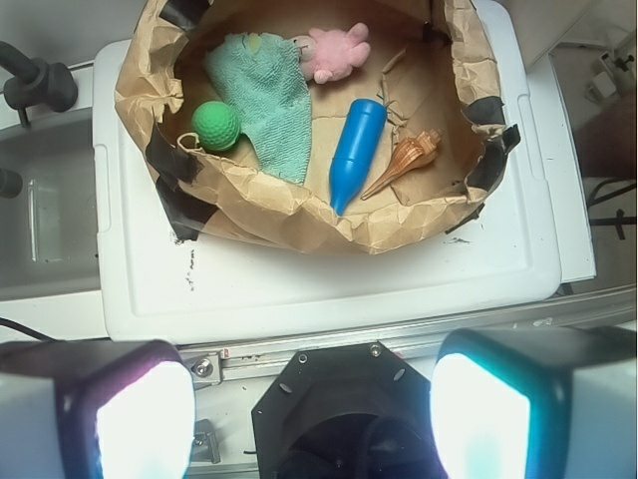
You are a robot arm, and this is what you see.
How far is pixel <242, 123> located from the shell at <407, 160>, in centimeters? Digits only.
14.2
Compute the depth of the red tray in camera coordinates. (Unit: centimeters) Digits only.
not in this picture
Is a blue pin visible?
yes
